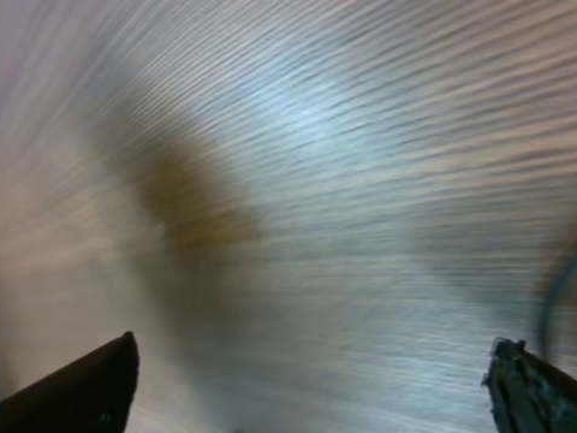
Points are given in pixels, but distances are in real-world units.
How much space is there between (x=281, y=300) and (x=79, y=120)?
0.620 ft

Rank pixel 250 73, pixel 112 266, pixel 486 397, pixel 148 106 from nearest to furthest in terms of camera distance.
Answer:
pixel 486 397
pixel 250 73
pixel 148 106
pixel 112 266

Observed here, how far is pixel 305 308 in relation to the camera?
0.546ft

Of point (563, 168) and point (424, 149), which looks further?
point (424, 149)

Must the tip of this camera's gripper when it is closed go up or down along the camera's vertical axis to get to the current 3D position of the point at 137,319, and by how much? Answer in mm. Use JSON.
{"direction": "down", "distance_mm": 40}

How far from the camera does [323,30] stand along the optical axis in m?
0.12

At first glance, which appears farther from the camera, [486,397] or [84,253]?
[84,253]

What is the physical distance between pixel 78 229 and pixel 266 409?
21.1 cm

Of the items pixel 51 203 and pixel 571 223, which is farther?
pixel 51 203

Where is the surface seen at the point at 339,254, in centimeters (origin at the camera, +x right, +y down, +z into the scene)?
(1.9, 1.4, 14.6)

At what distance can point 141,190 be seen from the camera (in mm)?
234

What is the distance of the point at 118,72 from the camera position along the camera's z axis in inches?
8.51

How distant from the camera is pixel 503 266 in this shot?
10.7 centimetres

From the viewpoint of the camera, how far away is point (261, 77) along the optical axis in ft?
0.49

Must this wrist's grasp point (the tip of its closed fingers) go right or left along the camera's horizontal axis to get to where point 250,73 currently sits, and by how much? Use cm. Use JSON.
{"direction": "left", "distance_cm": 2.1}

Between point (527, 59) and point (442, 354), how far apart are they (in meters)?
0.09

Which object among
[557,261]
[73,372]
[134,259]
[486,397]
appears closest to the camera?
[73,372]

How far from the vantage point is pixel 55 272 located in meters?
0.39

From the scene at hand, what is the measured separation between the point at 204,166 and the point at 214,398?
14.9cm

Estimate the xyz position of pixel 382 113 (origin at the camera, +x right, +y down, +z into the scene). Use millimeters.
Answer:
(29, -32, 119)

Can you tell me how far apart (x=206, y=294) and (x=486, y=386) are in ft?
0.48

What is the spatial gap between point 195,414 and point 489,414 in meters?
0.21

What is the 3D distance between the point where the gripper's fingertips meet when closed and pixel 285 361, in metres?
0.10

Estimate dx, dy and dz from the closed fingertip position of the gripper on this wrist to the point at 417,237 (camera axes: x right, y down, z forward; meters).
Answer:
(0.035, -0.028, 0.028)

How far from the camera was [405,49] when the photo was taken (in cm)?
10.9

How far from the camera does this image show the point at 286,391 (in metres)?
0.19

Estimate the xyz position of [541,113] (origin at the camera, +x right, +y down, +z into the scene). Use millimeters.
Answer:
(62, -25, 91)
